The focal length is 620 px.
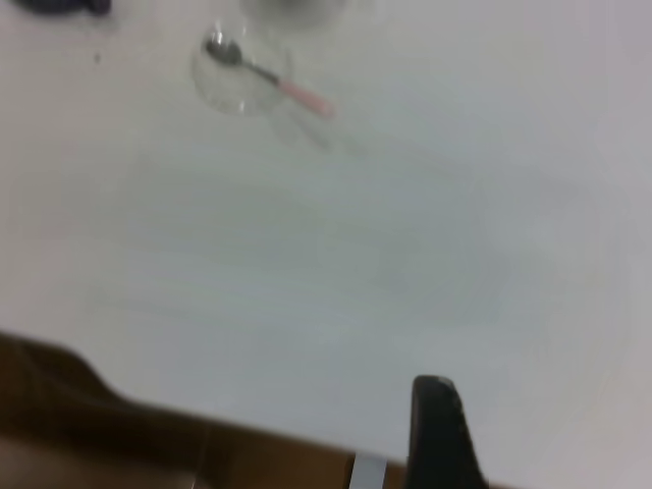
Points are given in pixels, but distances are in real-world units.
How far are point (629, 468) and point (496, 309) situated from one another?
14.3 cm

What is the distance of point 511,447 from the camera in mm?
443

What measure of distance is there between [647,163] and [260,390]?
38.3 centimetres

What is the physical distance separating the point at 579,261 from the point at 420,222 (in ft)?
0.429

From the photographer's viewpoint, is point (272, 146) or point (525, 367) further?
point (272, 146)

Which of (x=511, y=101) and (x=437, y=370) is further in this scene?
(x=511, y=101)

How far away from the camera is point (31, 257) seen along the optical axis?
1.529 ft

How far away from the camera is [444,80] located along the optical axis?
55.6 centimetres

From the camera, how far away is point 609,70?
57.4 cm

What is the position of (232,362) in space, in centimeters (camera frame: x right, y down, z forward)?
(-6.4, 8.1, 45.0)

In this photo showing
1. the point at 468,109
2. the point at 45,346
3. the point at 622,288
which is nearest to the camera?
the point at 45,346

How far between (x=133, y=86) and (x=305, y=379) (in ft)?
0.937

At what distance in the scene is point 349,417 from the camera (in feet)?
1.449

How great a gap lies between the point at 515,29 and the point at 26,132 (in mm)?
440

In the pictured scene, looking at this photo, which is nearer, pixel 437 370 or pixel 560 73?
pixel 437 370

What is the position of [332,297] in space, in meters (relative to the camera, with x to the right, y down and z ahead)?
(0.009, 0.037, 0.474)

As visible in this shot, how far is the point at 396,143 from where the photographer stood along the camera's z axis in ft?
1.735

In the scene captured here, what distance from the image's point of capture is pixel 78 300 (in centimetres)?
45.7

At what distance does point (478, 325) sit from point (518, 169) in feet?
0.476

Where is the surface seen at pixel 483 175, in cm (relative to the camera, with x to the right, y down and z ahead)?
(13.7, -6.3, 52.4)

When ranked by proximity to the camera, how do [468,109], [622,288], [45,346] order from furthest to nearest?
[468,109] → [622,288] → [45,346]

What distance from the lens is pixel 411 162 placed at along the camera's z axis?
0.523 meters

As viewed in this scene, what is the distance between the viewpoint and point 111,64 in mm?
532
